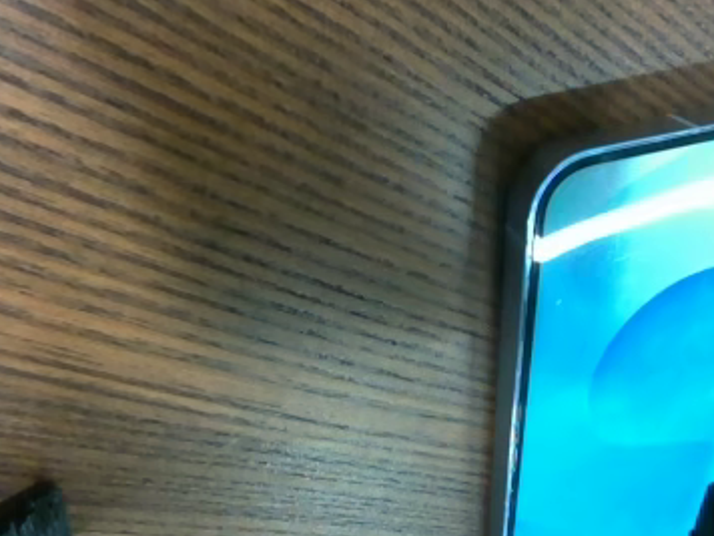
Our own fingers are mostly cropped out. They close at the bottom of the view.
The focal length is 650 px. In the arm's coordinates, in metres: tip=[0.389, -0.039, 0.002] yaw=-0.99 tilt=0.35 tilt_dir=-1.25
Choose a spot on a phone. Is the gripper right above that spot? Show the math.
Phone: pixel (688, 223)
Where the gripper would land: (343, 432)
Offset right in the image ≈ 0.054 m
Offset up in the image ≈ 0.035 m
Image right, in the arm's axes = (cos(yaw), sin(yaw)) = (cos(-0.99), sin(-0.99)) = (0.549, -0.836)
Image up, in the arm's axes = (-sin(yaw), cos(yaw)) = (0.836, 0.549)
Move = offset right * image right + offset up * image up = 0.054 * (0.549, -0.836) + 0.035 * (0.836, 0.549) = (0.059, -0.026) m
Goal = tip + move = (0.389, -0.039) + (0.059, -0.026) = (0.448, -0.065) m
Distance to move = sqrt(0.059^2 + (-0.026)^2) = 0.064 m
Lined up (within 0.02 m)? 0.064 >= 0.02, so no
